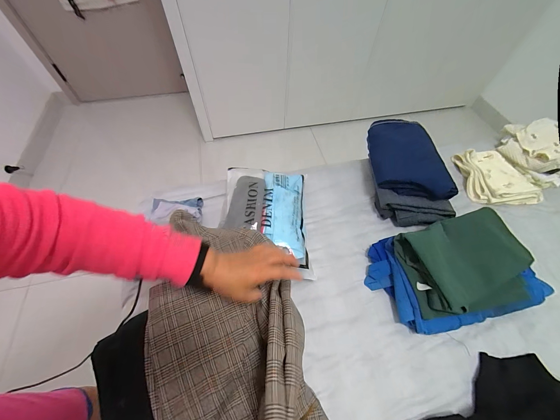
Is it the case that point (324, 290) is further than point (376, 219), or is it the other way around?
point (376, 219)

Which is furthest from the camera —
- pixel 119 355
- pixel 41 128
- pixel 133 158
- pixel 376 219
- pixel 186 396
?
pixel 133 158

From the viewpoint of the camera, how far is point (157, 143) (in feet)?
7.025

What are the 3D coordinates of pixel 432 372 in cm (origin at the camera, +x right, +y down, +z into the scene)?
(31.5, 33.6, 49.6)

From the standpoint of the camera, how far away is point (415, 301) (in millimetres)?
531

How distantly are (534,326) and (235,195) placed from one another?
0.778 meters

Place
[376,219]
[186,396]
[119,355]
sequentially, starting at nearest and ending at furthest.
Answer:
1. [186,396]
2. [119,355]
3. [376,219]

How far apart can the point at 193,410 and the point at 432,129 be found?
2.311m

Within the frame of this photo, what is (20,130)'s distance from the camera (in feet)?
5.807

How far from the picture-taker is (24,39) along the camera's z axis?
1.483m

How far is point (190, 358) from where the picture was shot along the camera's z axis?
0.415 meters

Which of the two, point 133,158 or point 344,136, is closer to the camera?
point 344,136

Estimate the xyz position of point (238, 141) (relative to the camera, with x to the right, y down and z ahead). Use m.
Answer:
(-0.290, -0.480, 1.671)

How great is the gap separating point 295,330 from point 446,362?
0.369m

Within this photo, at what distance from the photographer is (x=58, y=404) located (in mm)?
494

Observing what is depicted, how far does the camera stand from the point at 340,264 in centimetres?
61.9

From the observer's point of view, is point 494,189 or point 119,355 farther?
point 494,189

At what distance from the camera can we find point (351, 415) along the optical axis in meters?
0.453

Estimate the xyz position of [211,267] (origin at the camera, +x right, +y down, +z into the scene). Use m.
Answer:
(-0.102, 0.085, 0.356)

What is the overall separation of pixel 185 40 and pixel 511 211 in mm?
1696

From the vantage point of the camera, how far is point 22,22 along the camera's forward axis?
143.1 cm

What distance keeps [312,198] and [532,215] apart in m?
0.675

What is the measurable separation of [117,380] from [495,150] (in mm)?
1255
